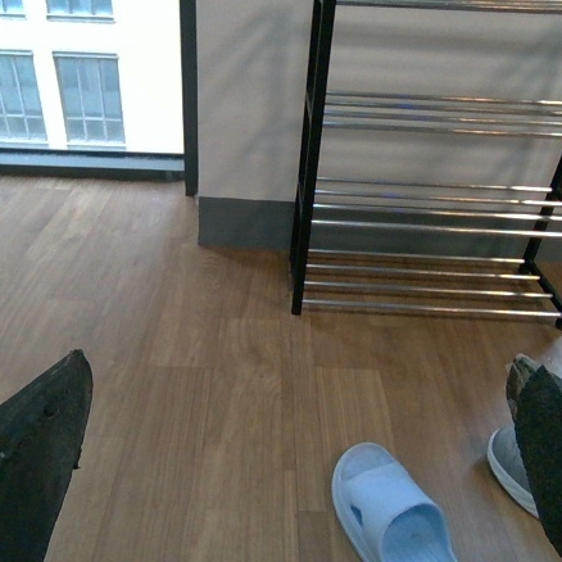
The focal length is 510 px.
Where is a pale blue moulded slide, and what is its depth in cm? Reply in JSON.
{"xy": [393, 522], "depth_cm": 55.0}
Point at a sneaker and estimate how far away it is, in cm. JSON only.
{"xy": [503, 452], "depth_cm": 65.9}
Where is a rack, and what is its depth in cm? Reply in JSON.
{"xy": [341, 279], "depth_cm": 100.2}
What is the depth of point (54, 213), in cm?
122.5
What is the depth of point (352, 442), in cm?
68.7
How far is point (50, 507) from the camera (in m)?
0.085
